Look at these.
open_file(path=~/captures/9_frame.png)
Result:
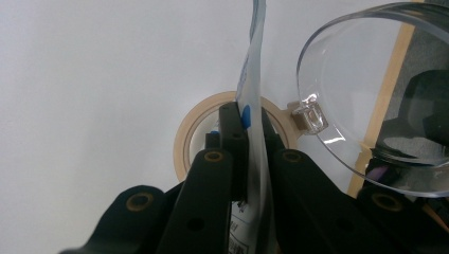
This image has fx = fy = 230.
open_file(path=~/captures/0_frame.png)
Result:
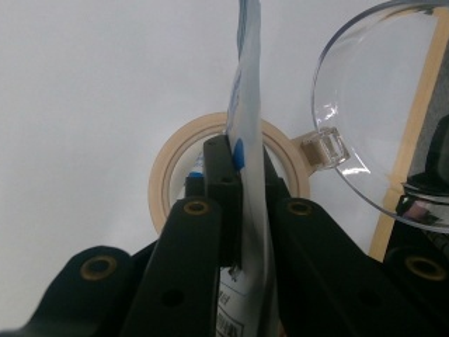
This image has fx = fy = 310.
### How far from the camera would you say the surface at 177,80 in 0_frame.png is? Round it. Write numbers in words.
nine inches

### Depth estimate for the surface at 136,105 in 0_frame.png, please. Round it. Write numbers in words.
nine inches

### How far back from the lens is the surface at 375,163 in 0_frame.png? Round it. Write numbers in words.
eleven inches

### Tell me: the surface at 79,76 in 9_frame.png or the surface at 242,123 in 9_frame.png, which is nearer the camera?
the surface at 242,123 in 9_frame.png

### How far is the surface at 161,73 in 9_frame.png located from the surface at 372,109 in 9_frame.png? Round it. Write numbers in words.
nine inches

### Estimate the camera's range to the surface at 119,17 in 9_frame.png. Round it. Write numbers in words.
nine inches

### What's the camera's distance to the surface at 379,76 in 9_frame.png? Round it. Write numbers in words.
ten inches

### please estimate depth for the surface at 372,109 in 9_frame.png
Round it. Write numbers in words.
ten inches

